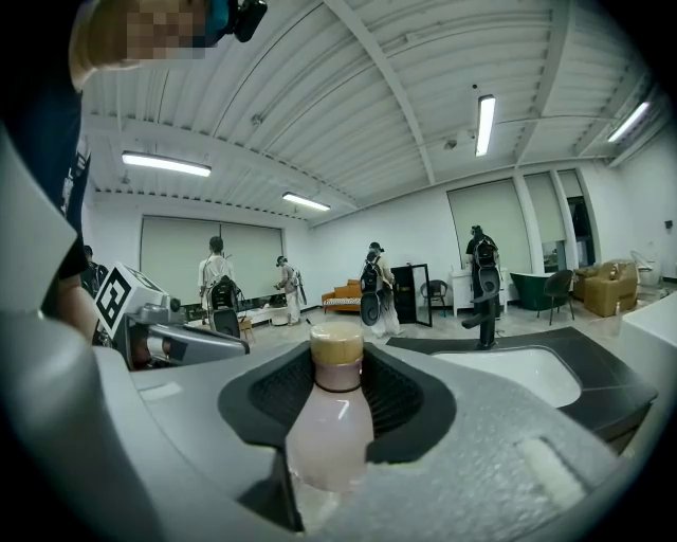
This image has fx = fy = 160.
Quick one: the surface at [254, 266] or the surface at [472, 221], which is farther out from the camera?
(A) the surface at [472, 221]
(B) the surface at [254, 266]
(B)
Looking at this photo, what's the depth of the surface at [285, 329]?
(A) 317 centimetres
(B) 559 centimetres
(A)
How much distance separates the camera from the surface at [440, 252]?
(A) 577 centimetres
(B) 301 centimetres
(B)
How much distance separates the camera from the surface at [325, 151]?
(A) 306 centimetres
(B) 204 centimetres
(B)
